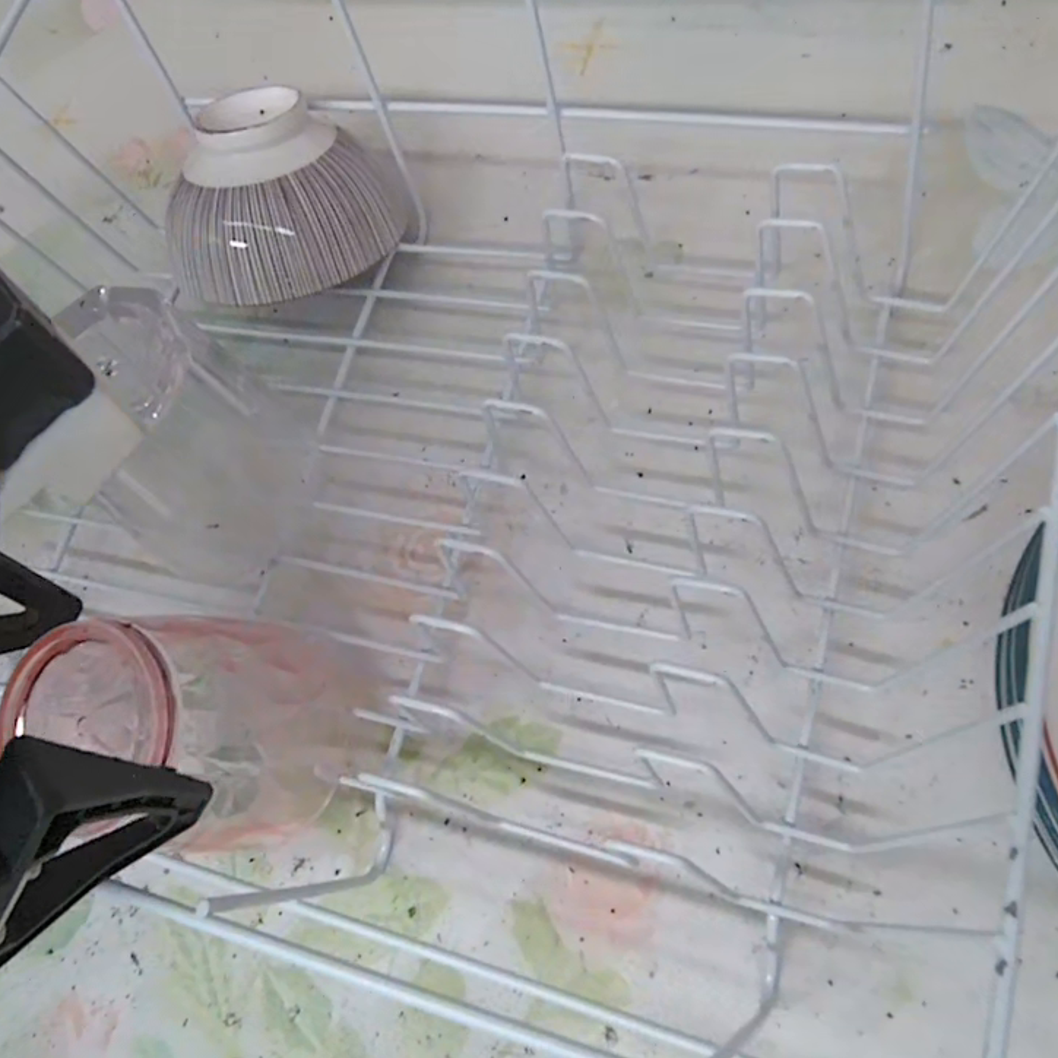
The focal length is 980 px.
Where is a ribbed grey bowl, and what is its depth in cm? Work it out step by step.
Pixel: (273, 238)
Opposite edges: (175, 259), (399, 190)
Span in the image = √((399 − 175)² + (259 − 190)²) = 234 px
Actual span ≈ 10.2 cm
Depth = focal length × actual span / span in the image = 980 × 10.2 / 234 = 42.7 cm
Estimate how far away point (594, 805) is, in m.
0.368
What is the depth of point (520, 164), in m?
0.488
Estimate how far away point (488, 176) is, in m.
0.490
